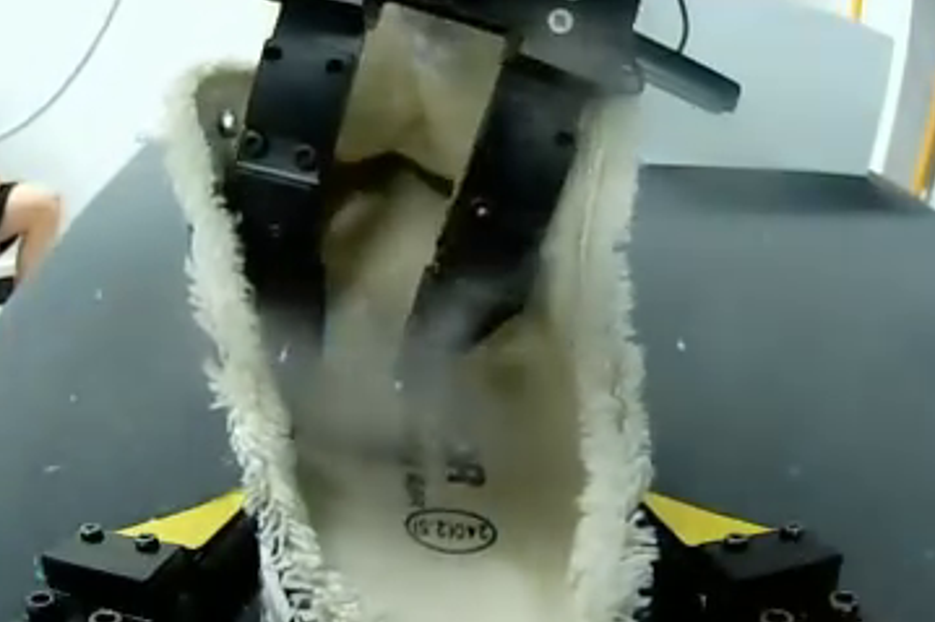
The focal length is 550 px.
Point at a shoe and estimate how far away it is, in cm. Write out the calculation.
Position in the image: (449, 511)
Opposite edges: (227, 417), (633, 345)
Size in pixels = √((633 - 227)² + (417 - 345)²) = 412 px
True size ≈ 7.3 cm
Distance from the camera = focal length × true size / size in pixels = 550 × 7.3 / 412 = 9.7 cm
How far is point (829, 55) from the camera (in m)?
0.326
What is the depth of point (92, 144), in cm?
138.7
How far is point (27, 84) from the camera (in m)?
1.223
